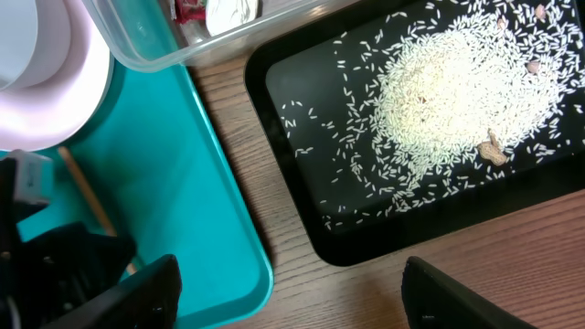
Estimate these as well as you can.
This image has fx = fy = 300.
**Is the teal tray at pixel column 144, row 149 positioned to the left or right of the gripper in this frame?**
left

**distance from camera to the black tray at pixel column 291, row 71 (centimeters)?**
approximately 24.9cm

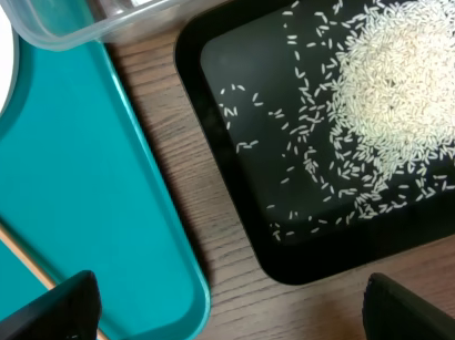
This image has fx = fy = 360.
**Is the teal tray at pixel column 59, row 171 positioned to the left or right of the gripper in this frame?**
left

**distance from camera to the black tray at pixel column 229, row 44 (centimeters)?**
approximately 24.8cm

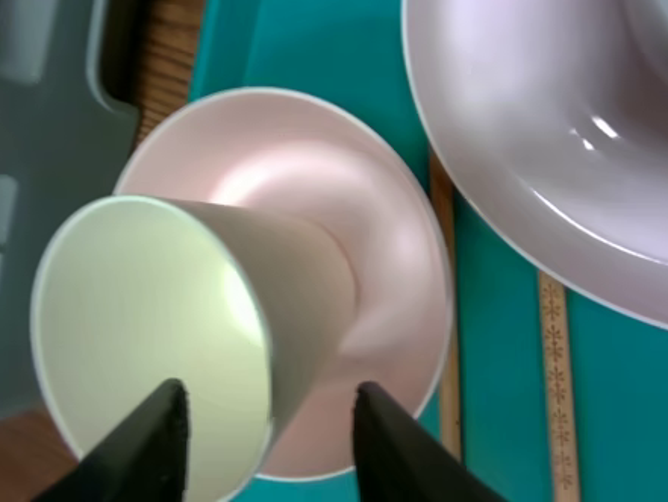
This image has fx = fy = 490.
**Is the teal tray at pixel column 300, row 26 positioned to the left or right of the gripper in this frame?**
right

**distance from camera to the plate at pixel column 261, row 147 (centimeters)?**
approximately 16.9cm

